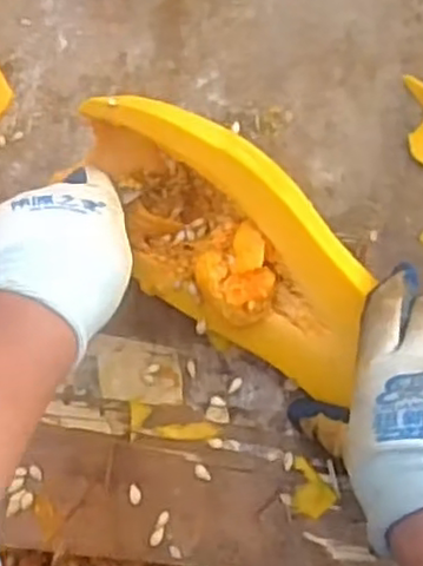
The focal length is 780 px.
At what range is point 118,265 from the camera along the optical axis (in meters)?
0.443

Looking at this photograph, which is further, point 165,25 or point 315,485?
point 165,25

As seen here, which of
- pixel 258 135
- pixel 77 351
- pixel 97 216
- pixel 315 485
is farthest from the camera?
pixel 258 135

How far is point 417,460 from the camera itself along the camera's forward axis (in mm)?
406

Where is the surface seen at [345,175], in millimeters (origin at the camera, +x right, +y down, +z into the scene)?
(98, -79, 564)

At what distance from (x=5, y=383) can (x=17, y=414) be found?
0.015 metres

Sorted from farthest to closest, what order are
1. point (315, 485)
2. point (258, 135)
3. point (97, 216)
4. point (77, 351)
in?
point (258, 135), point (315, 485), point (97, 216), point (77, 351)

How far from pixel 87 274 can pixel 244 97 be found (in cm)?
24.4

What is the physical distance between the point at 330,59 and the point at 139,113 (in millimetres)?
190

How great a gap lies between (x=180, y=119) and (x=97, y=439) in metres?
0.215

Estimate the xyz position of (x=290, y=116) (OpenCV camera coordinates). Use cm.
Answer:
(6.0, -12.5, 58.3)

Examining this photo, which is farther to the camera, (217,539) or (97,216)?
(217,539)

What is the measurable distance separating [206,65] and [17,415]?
35.6cm

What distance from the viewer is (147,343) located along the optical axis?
539mm

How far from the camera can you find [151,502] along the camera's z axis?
1.653 ft

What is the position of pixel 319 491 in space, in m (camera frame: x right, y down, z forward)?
(0.069, 0.132, 0.490)

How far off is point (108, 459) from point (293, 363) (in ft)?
0.452

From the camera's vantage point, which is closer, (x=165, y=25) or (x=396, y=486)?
(x=396, y=486)

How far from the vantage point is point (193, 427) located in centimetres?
51.7

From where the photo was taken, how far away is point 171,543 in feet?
1.621

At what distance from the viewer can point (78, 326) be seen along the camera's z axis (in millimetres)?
398

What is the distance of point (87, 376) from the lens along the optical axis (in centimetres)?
53.9

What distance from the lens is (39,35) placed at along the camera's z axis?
2.094ft
